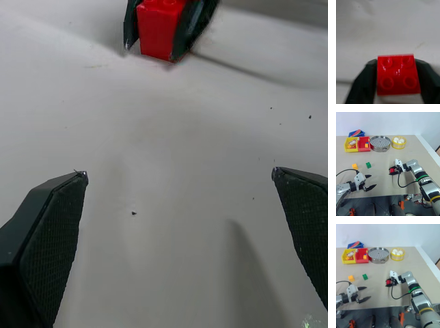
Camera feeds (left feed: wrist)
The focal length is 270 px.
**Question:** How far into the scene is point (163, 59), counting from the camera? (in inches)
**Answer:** About 8.1 in.

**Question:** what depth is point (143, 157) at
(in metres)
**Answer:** About 0.151 m.

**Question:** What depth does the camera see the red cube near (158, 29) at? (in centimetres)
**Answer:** About 19.0 cm.

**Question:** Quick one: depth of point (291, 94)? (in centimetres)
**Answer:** About 18.1 cm.

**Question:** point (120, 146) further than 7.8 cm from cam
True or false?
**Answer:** True.

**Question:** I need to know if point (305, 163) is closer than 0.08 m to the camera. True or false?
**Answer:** False.

